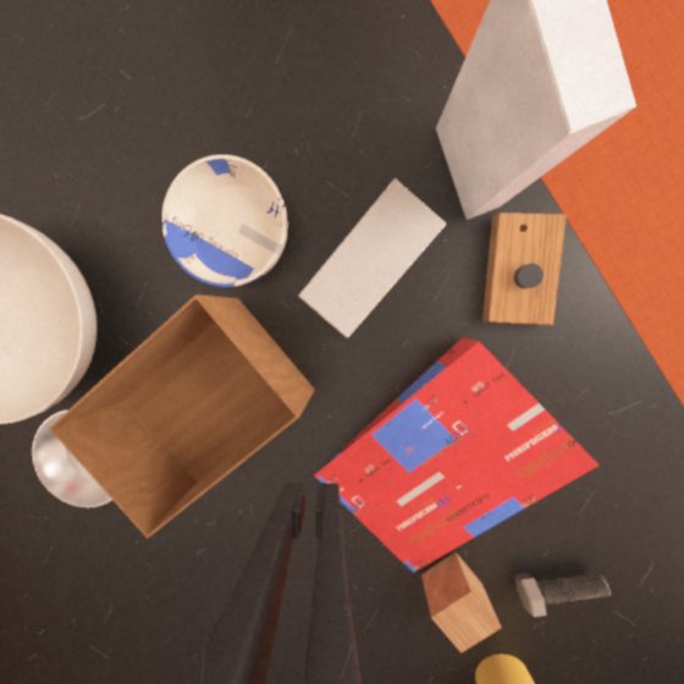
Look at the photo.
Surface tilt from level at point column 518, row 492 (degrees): 11°
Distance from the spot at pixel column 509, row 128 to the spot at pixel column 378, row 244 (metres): 0.09 m
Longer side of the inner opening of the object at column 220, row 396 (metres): 0.14 m
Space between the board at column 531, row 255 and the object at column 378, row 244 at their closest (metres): 0.05 m
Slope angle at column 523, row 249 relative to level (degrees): 0°
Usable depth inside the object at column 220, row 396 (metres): 0.07 m
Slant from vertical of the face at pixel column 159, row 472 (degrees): 0°
